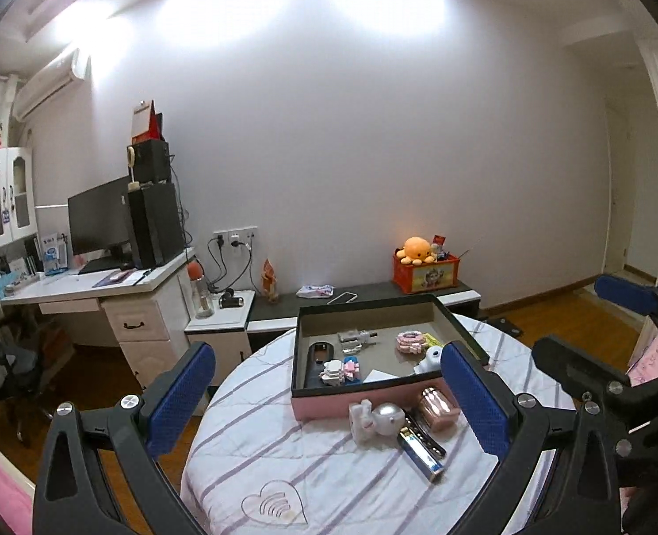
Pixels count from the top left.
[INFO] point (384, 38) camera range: 111 cm
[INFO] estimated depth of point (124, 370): 134 cm
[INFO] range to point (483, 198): 147 cm
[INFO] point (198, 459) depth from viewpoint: 25 cm
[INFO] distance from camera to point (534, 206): 154 cm
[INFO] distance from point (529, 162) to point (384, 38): 128 cm
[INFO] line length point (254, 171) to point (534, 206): 189 cm
